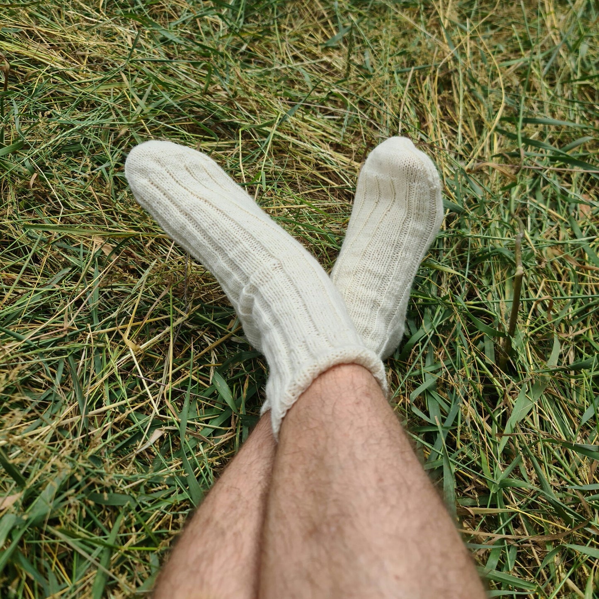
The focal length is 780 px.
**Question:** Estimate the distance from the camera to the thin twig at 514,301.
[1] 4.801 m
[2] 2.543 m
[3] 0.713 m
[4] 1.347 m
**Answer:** 3

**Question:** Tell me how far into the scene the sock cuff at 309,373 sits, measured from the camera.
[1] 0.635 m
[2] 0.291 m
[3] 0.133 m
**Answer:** 1

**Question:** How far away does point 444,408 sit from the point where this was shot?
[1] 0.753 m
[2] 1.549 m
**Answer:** 1

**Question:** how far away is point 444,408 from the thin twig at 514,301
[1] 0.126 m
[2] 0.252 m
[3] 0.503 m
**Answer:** 1

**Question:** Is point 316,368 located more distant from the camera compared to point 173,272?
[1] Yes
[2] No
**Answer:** 2

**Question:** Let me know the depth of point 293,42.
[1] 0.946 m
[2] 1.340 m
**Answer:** 1

